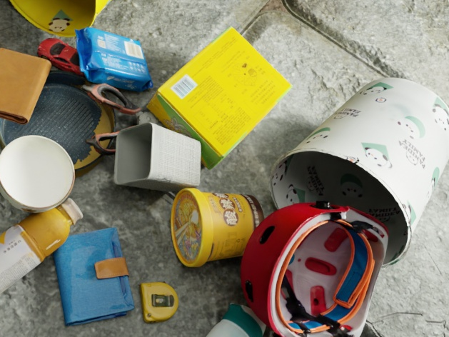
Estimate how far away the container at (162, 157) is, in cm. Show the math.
Opposite edges: (114, 157), (201, 157)
True size ≈ 13.7 cm
Apparent size = 201 - 114 = 87 px
Focal length ≈ 660 px
Depth = focal length × true size / apparent size = 660 × 13.7 / 87 = 103.9 cm
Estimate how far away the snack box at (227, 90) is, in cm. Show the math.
Opposite edges: (250, 43), (166, 127)
True size ≈ 20.6 cm
Apparent size = √((250 - 166)² + (127 - 43)²) = 119 px
Depth = focal length × true size / apparent size = 660 × 20.6 / 119 = 114.3 cm
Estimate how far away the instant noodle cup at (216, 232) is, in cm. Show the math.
Opposite edges: (170, 218), (263, 218)
True size ≈ 14.5 cm
Apparent size = 263 - 170 = 93 px
Depth = focal length × true size / apparent size = 660 × 14.5 / 93 = 102.9 cm
